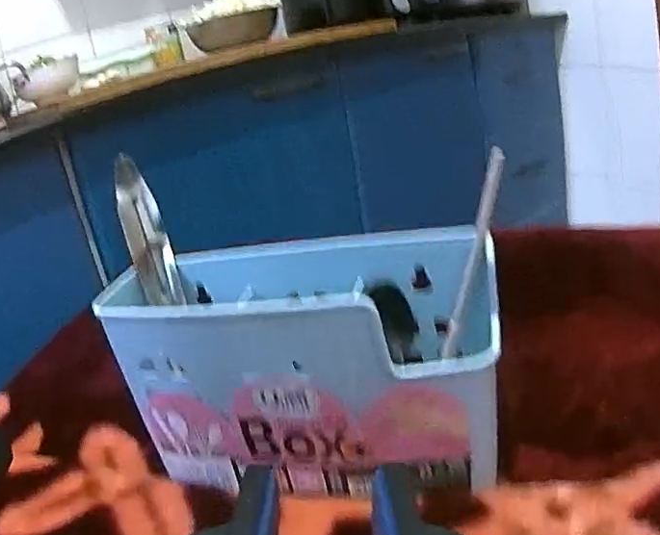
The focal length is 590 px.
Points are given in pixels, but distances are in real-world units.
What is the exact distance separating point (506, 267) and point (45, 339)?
1.899 feet

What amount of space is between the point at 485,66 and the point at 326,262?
1062 millimetres

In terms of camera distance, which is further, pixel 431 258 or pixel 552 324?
pixel 552 324

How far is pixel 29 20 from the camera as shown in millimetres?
1035

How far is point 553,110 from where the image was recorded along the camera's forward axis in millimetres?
1428

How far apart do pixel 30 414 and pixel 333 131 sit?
2.298 feet

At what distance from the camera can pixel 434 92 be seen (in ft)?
3.658

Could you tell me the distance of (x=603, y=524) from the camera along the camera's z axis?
22.1cm

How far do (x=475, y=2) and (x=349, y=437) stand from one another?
1281mm

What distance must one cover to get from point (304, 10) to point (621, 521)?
1197mm

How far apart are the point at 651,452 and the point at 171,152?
696mm

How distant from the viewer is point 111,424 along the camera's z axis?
0.385 metres

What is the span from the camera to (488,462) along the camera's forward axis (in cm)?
26.6

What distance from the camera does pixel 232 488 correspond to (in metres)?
0.301

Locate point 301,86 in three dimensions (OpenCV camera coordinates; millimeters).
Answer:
(-45, -289, 907)

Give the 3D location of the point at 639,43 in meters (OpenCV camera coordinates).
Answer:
(0.747, -0.564, 1.229)

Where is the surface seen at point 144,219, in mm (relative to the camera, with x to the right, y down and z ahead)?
(-102, -27, 314)

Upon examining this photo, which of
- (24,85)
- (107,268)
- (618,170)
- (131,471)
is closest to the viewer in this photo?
(131,471)

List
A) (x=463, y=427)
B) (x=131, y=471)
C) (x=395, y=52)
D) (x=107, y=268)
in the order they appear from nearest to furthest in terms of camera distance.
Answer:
(x=463, y=427), (x=131, y=471), (x=107, y=268), (x=395, y=52)

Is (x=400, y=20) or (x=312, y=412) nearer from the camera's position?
(x=312, y=412)

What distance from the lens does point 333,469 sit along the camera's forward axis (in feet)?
0.899

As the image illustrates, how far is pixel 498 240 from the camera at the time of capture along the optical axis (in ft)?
1.743

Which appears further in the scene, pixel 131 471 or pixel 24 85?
pixel 24 85
